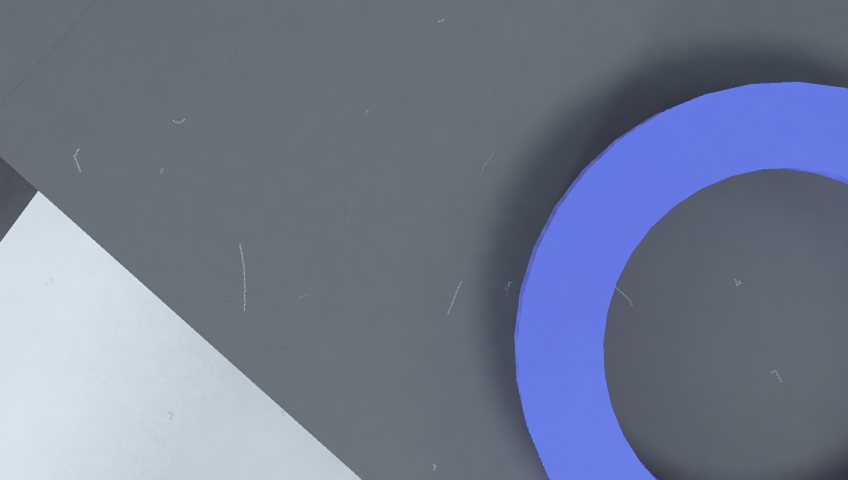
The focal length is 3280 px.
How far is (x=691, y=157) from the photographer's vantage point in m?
0.676

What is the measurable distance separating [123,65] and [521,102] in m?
0.085

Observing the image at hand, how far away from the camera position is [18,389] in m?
0.984

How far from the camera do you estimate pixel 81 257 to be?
0.983 meters

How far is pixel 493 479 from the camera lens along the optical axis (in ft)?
2.301

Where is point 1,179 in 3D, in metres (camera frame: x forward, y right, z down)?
(0.876, -0.113, -0.016)

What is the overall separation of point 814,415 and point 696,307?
3.4 cm

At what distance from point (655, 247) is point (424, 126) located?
0.056 m

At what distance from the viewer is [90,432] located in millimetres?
984

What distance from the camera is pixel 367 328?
0.701 metres

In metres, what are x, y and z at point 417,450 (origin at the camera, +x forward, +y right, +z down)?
(0.701, -0.001, 0.045)

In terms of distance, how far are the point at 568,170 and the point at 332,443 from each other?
3.04 inches

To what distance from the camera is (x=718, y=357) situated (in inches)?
27.60

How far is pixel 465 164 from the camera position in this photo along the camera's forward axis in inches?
27.57

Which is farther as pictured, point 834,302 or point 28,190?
point 28,190

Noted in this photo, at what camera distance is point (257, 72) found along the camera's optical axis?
0.700 metres

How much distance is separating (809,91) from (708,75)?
31 mm

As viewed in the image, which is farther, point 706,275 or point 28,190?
point 28,190

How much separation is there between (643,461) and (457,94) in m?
0.088

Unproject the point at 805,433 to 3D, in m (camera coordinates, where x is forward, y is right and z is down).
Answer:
(0.701, 0.082, 0.041)

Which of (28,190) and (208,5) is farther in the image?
(28,190)
